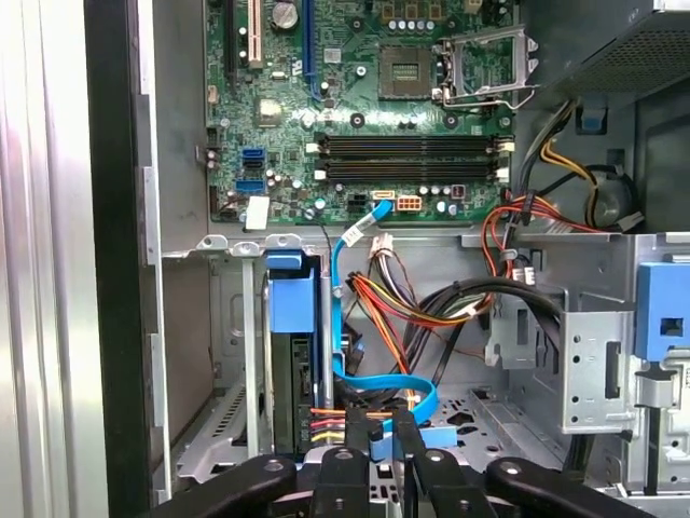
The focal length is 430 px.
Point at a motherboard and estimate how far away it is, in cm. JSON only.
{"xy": [331, 121], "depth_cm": 33.9}
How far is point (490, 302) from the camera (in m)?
0.313
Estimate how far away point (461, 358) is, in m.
0.369
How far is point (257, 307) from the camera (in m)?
0.216
